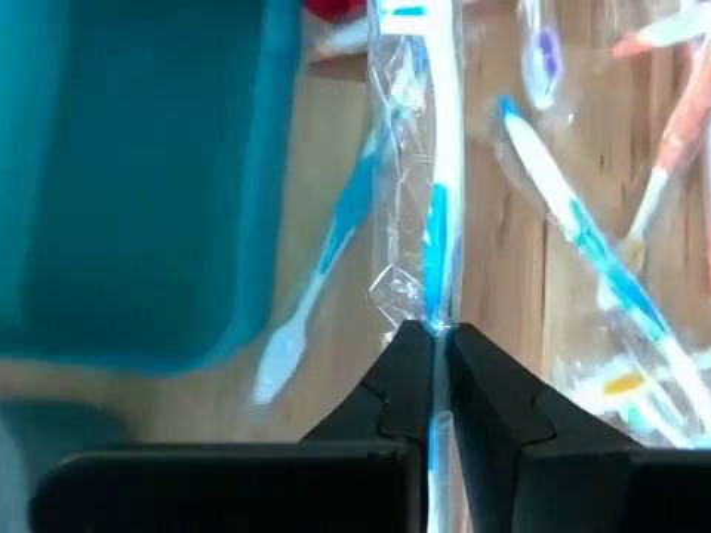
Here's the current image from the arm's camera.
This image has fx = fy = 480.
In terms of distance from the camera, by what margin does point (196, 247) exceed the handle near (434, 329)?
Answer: around 114 mm
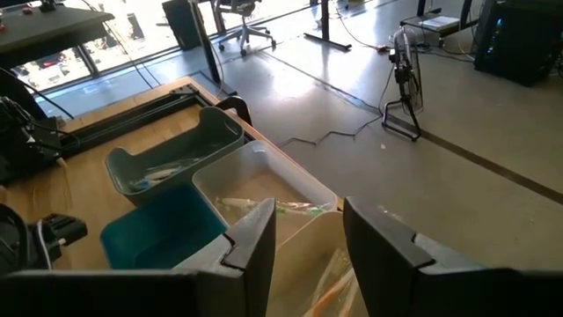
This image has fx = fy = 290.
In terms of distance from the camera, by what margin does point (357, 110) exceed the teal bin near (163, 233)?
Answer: around 1732 mm
